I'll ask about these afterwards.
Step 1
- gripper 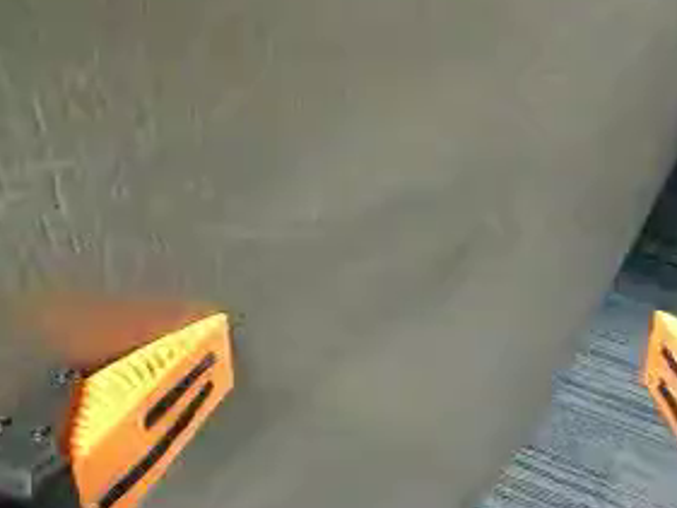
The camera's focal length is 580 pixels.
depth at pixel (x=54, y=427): 0.142 meters
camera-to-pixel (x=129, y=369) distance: 0.158 meters
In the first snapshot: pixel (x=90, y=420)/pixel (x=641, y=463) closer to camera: pixel (x=90, y=420)
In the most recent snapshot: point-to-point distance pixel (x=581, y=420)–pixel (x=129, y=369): 1.098 meters
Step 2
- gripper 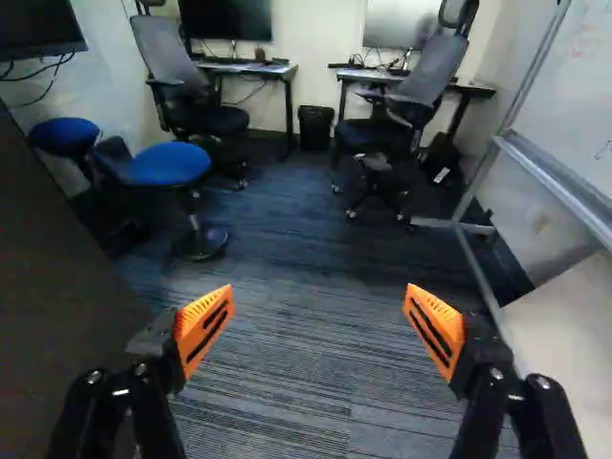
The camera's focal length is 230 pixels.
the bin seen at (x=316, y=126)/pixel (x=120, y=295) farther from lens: the bin seen at (x=316, y=126)
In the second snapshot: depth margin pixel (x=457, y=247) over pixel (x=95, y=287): 0.849 meters
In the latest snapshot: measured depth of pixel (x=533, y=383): 0.099 meters
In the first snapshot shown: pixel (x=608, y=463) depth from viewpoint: 1.026 meters
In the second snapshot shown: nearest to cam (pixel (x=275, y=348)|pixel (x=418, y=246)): pixel (x=275, y=348)
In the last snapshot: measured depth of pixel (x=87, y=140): 1.233 meters
